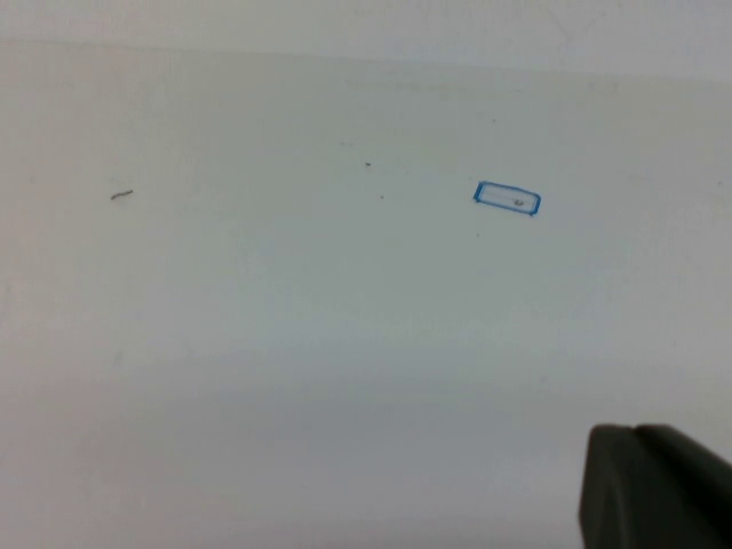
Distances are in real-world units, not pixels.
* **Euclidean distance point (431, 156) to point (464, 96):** 8.5 cm
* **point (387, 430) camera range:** 29.0 cm
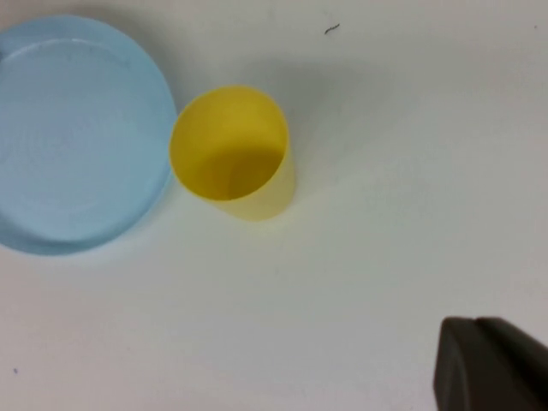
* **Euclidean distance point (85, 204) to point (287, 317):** 17.9 cm
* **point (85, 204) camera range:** 40.3 cm
